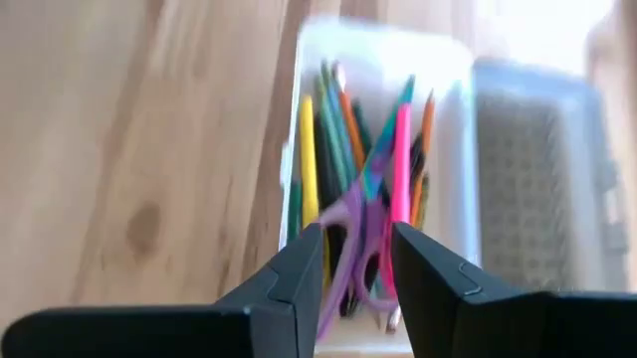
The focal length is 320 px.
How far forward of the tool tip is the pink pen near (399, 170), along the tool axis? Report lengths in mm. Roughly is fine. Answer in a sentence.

Along where the gripper points, the separation between its tips and the pink pen near (399, 170) is 108 millimeters.

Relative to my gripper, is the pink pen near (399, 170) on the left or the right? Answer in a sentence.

To center on the pink pen near (399, 170), the arm must translate right.

